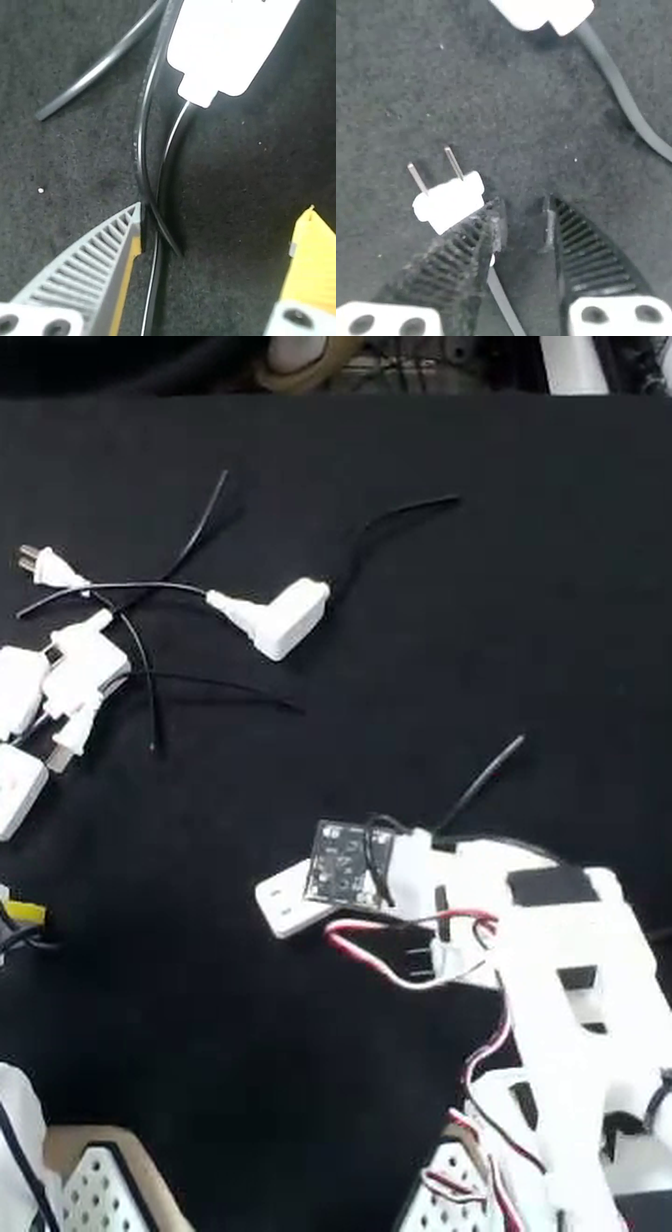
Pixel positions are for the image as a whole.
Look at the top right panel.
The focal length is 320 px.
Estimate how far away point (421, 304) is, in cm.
7.9
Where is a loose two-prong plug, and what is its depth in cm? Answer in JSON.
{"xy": [446, 200], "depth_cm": 11.5}
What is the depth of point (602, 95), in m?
0.111
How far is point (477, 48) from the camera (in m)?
0.097
